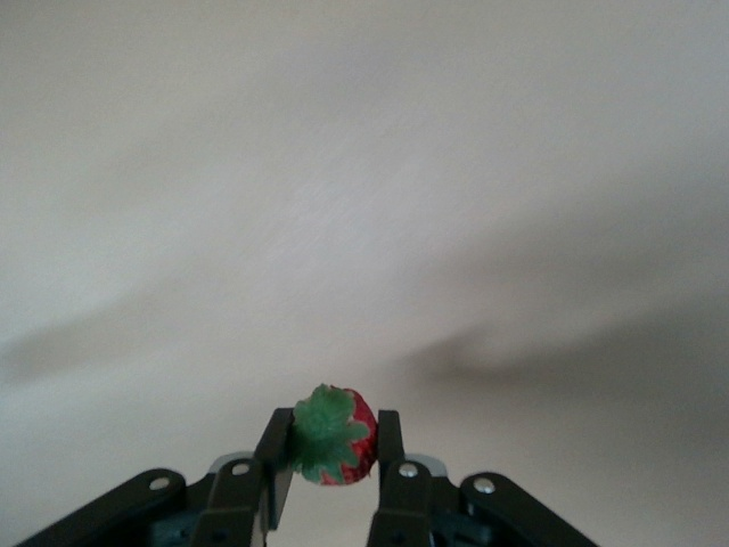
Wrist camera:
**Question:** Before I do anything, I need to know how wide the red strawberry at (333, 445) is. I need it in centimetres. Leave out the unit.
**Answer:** 2.8

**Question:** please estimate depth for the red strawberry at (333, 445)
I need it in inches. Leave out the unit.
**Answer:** 5.4

